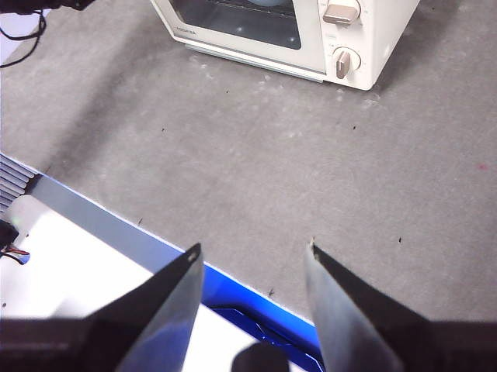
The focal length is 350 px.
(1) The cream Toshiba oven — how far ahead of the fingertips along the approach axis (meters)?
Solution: 0.333 metres.
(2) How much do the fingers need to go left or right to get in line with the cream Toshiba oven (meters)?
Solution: 0.102 metres to the right.
